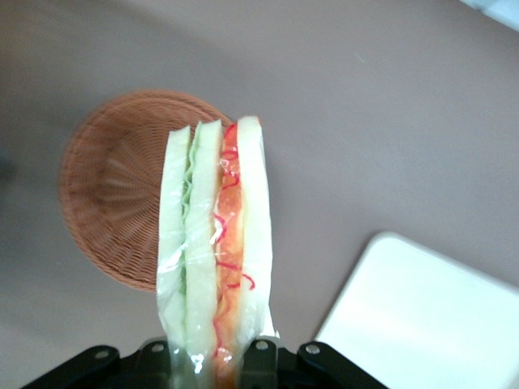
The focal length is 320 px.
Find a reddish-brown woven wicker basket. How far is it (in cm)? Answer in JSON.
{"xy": [110, 177], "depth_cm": 47.9}
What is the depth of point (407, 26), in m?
0.453
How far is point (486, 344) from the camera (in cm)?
55.1
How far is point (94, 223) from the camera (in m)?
0.476
